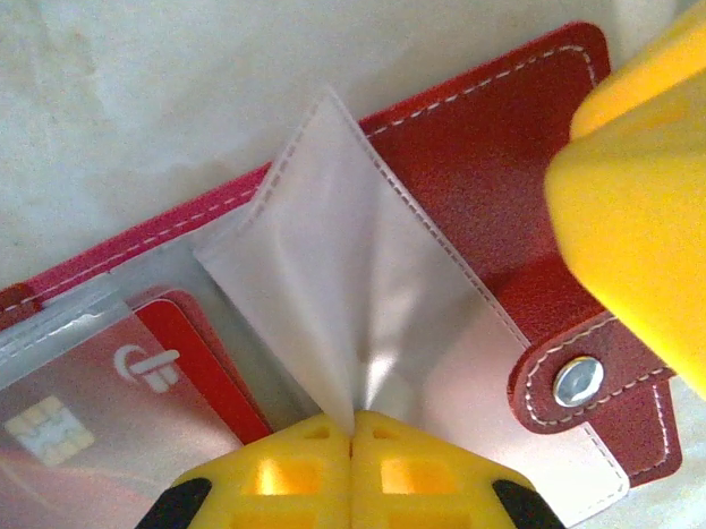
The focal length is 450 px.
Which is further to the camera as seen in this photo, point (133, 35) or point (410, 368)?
point (410, 368)

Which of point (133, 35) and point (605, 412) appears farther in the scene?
point (605, 412)

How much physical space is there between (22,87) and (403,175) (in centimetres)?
6.0

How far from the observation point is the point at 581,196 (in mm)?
43

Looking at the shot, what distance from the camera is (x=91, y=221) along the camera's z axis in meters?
0.07

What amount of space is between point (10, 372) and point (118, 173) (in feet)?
0.13

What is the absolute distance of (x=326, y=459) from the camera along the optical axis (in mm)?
69

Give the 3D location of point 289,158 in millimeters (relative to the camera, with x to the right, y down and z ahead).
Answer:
(-10, -18, 74)

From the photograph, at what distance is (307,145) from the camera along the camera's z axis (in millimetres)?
73

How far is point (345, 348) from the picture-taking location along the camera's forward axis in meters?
0.08

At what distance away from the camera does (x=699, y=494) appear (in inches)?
4.89

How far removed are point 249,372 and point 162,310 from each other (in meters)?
0.02

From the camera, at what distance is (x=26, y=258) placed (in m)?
0.07

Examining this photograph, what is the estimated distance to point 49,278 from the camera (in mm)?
75

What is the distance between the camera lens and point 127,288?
76 millimetres

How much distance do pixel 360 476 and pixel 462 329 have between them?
35 millimetres

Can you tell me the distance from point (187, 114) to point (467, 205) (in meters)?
0.05

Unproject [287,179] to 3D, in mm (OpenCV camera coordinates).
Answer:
(-11, -14, 73)

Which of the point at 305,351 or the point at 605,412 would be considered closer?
the point at 305,351

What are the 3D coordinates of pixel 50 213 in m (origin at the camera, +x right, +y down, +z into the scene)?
(-0.050, -0.008, 0.072)
